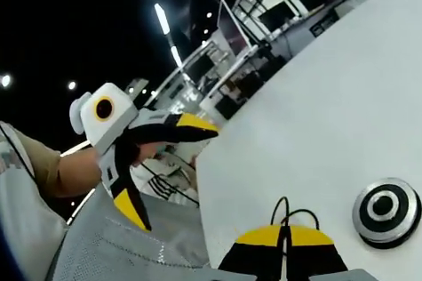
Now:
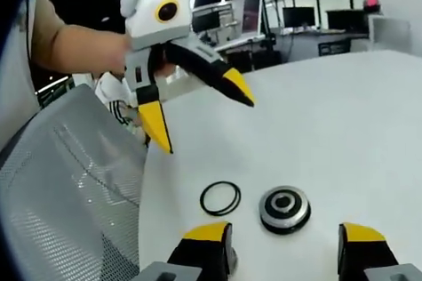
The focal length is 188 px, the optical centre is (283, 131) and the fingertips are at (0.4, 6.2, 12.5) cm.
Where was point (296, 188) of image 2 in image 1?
[391, 179]
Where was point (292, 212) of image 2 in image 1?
[400, 213]
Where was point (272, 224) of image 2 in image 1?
[381, 241]
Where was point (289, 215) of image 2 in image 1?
[398, 220]
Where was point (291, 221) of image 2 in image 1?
[404, 226]
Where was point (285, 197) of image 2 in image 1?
[383, 198]
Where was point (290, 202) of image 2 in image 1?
[392, 202]
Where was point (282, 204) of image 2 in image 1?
[383, 211]
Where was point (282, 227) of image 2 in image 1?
[395, 239]
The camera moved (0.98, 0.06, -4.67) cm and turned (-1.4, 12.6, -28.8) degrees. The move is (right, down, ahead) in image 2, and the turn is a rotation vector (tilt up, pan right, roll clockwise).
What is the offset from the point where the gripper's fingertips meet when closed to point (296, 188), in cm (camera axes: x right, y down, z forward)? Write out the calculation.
Match in image 1: (391, 179)
Lens distortion: too large to triangulate
Depth by eye: about 16.3 cm
Right of the camera: about 1.2 cm
Down from the camera: about 5.2 cm
Offset = (right, down, depth) - fingertips = (1.2, 5.2, 16.3) - (0.4, 6.2, 12.5) = (0.8, -1.0, 3.8) cm
Would the fingertips close on that exact spot? no
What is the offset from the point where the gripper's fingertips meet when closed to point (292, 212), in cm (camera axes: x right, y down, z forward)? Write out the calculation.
Match in image 1: (400, 213)
Lens distortion: too large to triangulate
Depth by eye: about 14.2 cm
Right of the camera: about 0.8 cm
Down from the camera: about 6.5 cm
Offset = (right, down, depth) - fingertips = (0.8, 6.5, 14.2) - (0.4, 6.2, 12.5) = (0.4, 0.3, 1.7) cm
Would the fingertips close on that exact spot? no
